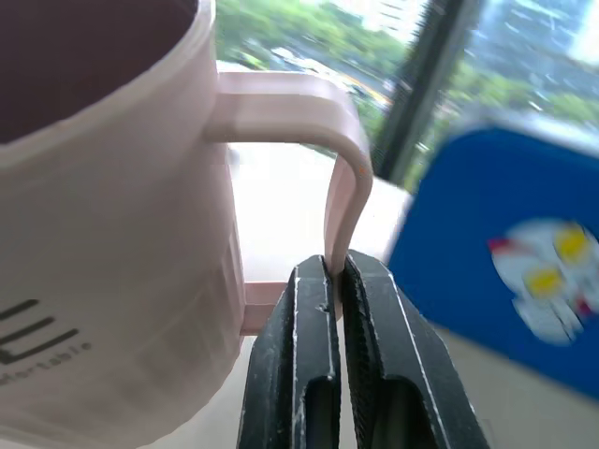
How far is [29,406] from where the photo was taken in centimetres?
8.1

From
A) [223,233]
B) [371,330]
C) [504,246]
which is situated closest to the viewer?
[371,330]

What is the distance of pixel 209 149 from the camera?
0.073m

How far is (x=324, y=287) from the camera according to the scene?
0.076 metres

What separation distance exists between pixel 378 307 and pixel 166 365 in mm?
62

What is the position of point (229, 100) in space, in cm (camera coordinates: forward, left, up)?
(7.2, 1.3, 2.4)

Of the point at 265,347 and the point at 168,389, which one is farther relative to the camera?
the point at 168,389

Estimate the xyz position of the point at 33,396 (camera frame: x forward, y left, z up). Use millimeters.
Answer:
(77, 55, -36)

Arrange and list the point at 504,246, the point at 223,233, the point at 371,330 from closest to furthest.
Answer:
the point at 371,330, the point at 223,233, the point at 504,246

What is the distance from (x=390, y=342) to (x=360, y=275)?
1.7 cm

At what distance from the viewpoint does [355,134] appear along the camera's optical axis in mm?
70

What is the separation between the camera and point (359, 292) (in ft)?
0.242

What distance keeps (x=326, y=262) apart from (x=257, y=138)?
33 mm

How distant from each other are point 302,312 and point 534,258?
220 millimetres

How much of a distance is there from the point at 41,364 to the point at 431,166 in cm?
21.8

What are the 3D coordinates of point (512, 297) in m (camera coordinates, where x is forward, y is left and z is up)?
(0.250, -0.149, -0.050)

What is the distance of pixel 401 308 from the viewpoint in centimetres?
6.9

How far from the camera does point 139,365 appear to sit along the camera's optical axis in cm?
9.0

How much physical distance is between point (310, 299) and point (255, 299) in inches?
2.39

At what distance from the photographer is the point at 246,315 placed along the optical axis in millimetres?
127

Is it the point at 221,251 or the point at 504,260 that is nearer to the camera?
the point at 221,251

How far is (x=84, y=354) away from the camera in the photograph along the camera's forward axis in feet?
0.249

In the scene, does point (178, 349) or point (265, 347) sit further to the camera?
point (178, 349)
